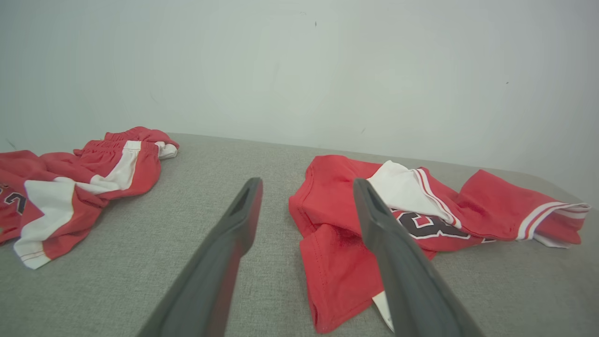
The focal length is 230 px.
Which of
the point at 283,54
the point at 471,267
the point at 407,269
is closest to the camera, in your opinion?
the point at 407,269

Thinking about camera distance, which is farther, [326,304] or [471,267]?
[471,267]

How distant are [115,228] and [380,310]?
27.7 centimetres

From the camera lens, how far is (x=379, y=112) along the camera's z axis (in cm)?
64.9

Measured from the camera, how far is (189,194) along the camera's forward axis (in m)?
0.290

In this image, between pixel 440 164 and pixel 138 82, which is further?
pixel 138 82

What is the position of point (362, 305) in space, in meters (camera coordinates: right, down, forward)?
(0.055, 0.112, 0.196)

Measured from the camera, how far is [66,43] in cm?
51.7

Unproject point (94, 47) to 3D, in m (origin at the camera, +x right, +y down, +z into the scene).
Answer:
(-0.511, -0.325, 0.527)

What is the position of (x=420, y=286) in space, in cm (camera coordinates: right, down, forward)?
(3.4, 3.0, 6.2)

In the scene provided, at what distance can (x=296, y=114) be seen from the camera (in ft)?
2.090

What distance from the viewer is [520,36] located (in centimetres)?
57.2

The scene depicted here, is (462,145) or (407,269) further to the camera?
(462,145)

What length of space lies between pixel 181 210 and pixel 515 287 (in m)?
0.388

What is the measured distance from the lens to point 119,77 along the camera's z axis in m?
0.563

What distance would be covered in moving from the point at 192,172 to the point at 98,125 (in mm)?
520

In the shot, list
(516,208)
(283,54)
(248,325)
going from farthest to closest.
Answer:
(283,54) > (516,208) > (248,325)

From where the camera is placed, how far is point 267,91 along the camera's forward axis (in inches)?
23.78

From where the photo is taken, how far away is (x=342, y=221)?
0.763 ft

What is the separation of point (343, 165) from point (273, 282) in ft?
0.603

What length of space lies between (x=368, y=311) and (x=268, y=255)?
0.351ft

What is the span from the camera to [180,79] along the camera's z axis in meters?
0.576

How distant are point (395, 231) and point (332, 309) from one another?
0.142 metres
